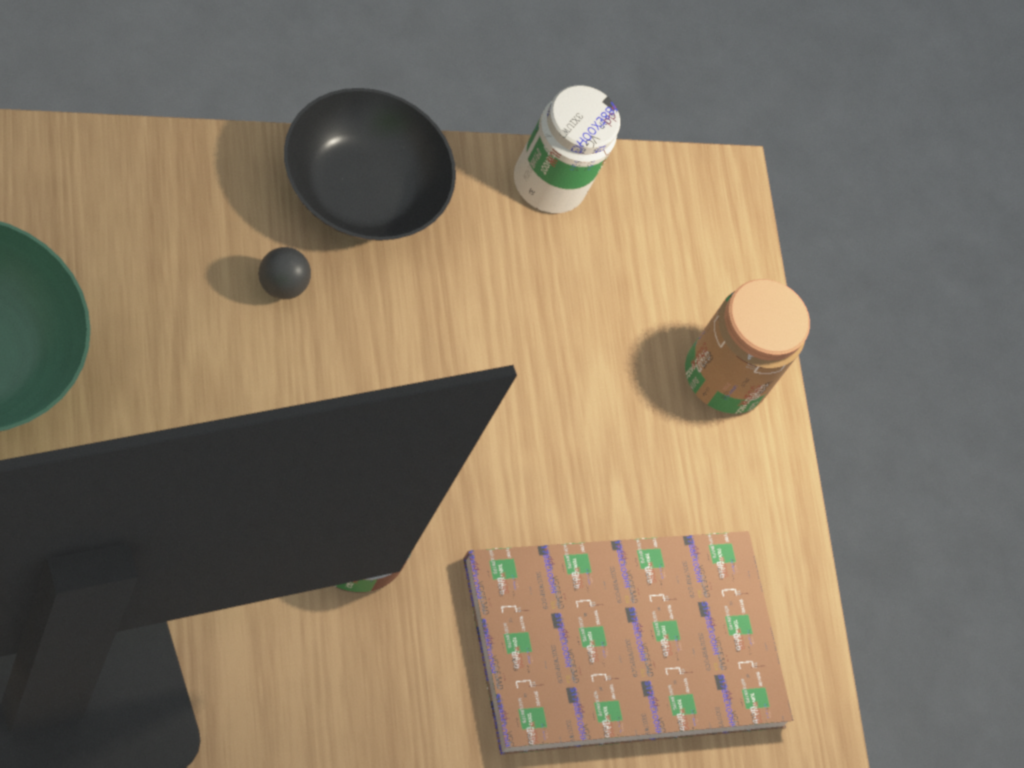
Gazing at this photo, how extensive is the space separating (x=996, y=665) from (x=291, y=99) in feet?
3.405

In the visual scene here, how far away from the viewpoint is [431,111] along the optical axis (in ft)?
10.903

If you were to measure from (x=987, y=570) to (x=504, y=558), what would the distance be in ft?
3.820

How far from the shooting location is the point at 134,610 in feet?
6.506

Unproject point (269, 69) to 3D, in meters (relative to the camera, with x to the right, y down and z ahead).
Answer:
(-0.283, -0.367, 3.289)

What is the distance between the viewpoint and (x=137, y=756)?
6.810 feet

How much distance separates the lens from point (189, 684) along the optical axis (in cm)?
212.3

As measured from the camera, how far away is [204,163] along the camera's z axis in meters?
2.332

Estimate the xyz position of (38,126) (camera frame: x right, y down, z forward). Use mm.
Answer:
(-387, -211, 2305)

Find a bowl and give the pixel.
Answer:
[369, 164]

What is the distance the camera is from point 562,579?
2228 mm

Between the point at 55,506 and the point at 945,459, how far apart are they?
1.726 m

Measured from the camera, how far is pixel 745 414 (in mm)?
2363

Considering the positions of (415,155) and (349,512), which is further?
(415,155)

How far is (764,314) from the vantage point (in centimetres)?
227.9

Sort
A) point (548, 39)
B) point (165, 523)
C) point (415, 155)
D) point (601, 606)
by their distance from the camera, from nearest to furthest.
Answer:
point (165, 523), point (601, 606), point (415, 155), point (548, 39)

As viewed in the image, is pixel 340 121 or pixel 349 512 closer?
pixel 349 512

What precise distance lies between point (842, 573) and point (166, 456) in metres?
1.567
